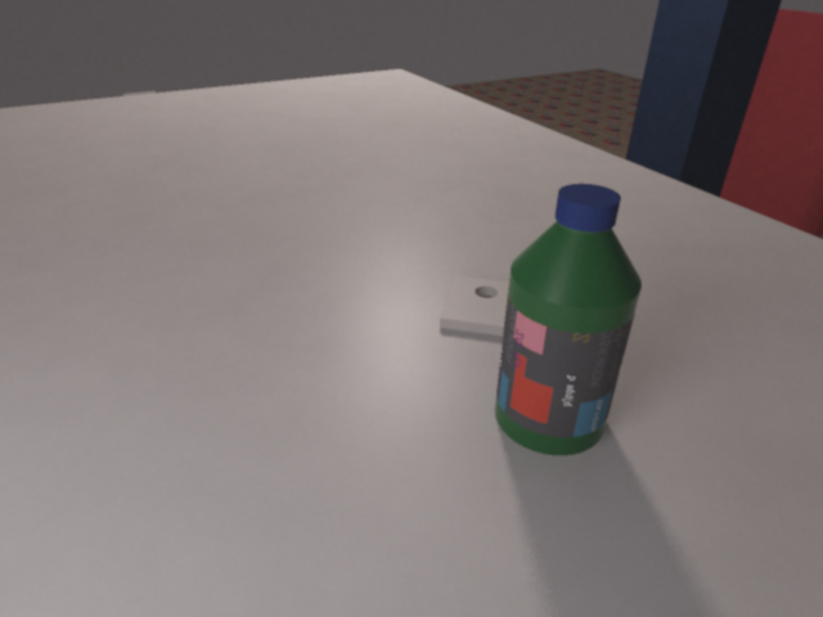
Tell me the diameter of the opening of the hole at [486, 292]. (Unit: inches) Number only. 0.7
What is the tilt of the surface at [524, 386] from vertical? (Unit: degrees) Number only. 0
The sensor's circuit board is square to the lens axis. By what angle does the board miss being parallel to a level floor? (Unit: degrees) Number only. 57
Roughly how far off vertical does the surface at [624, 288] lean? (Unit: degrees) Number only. 36
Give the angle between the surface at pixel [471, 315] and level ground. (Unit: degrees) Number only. 1
